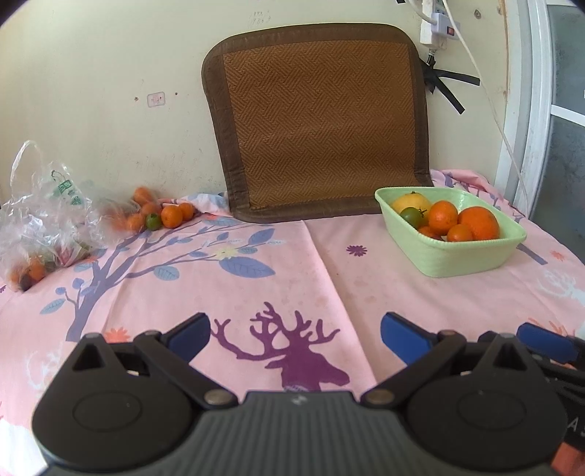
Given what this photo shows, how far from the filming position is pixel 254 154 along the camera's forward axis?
439 mm

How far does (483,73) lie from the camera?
39.5cm

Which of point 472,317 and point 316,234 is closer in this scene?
point 472,317

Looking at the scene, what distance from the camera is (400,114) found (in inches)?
16.47

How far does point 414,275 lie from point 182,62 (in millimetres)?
469

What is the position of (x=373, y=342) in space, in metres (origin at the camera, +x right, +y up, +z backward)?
(0.060, -0.073, -0.206)

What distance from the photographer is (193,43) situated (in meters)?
0.326

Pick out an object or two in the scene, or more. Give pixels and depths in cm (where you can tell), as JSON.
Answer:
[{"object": "thin plastic shopping bag", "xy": [44, 212]}, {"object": "pink printed cloth", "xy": [277, 264], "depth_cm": 30.5}, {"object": "cream wall", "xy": [91, 73]}, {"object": "woven brown seat mat", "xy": [322, 121], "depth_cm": 41.9}]

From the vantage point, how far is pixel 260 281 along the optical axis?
27.9 cm

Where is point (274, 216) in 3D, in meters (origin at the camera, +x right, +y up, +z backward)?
(-0.038, 0.053, -0.413)

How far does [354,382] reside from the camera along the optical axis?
177 mm

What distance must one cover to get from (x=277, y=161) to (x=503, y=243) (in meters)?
0.367

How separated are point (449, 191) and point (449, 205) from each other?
5.74 inches

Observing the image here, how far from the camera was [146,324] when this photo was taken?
0.224 m

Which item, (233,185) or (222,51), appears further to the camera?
(233,185)

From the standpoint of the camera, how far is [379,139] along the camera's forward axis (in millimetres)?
439

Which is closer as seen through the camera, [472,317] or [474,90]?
[472,317]

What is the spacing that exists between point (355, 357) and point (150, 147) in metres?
0.460
